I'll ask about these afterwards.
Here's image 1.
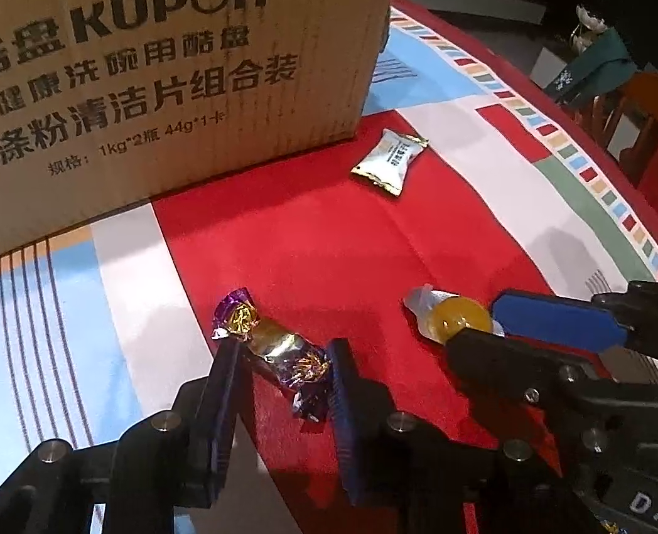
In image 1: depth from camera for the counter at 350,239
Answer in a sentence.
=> In camera coordinates, the counter at 350,239 has a depth of 6.6 inches.
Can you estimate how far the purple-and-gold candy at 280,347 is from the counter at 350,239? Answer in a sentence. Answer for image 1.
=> The straight-line distance between the counter at 350,239 and the purple-and-gold candy at 280,347 is 2.7 inches.
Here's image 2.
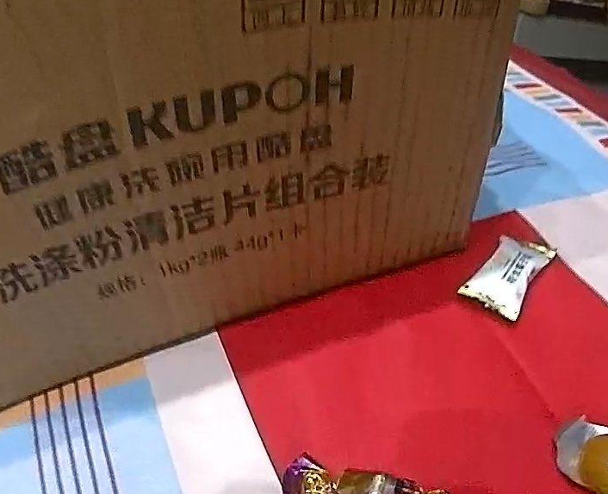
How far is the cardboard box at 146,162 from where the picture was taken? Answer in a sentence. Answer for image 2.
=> The cardboard box at 146,162 lies at roughly 5.7 inches from the camera.
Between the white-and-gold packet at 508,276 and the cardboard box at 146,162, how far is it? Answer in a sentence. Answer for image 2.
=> The actual distance between the cardboard box at 146,162 and the white-and-gold packet at 508,276 is close to 5.7 inches.
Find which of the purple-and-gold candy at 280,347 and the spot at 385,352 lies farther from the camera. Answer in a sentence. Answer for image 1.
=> Between the purple-and-gold candy at 280,347 and the spot at 385,352, the more distant from the lens is the spot at 385,352.
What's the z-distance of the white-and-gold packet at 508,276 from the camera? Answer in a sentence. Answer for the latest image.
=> The z-distance from the camera to the white-and-gold packet at 508,276 is 8.1 inches.
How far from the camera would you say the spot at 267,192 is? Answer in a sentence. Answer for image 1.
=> The image puts the spot at 267,192 at a depth of 6.9 inches.
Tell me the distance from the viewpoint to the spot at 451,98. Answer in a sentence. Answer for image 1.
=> The z-distance from the camera to the spot at 451,98 is 10.1 inches.
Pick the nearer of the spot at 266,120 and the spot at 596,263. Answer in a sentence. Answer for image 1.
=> Of the two, the spot at 266,120 and the spot at 596,263, the one nearest the camera is the spot at 266,120.
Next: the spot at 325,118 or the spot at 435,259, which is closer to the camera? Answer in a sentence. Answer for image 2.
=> Between the spot at 325,118 and the spot at 435,259, the one that comes first in depth is the spot at 325,118.
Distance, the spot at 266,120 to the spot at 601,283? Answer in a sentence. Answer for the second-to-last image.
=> The actual distance between the spot at 266,120 and the spot at 601,283 is close to 8.0 inches.
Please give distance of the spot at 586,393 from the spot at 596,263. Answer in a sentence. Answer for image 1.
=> The 3D distance between the spot at 586,393 and the spot at 596,263 comes to 6.0 inches.
